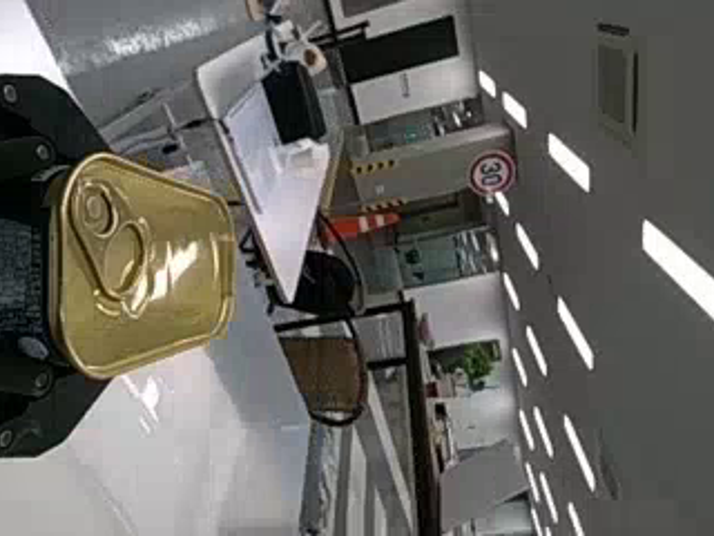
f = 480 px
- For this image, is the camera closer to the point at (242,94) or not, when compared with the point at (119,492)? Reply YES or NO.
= NO.
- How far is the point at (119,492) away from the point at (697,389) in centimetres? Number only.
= 424.8
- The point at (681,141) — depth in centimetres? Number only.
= 318.7
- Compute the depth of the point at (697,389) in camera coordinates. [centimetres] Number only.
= 361.6
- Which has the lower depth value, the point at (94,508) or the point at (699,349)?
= point at (94,508)
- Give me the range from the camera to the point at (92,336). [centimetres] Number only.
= 12.2
